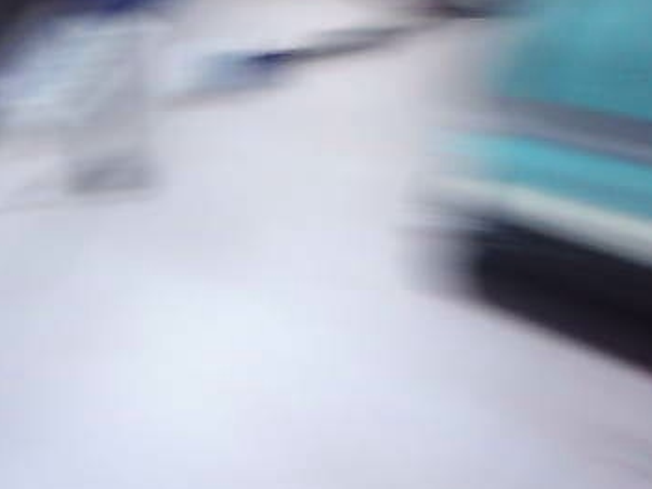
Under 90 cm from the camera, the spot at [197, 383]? Yes
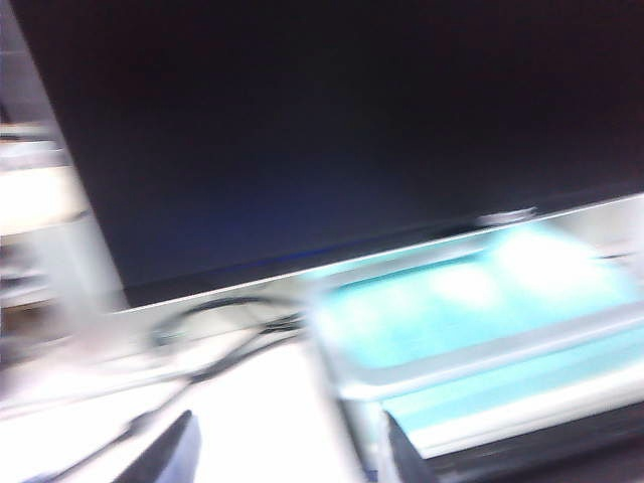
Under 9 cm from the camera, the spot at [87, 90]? No
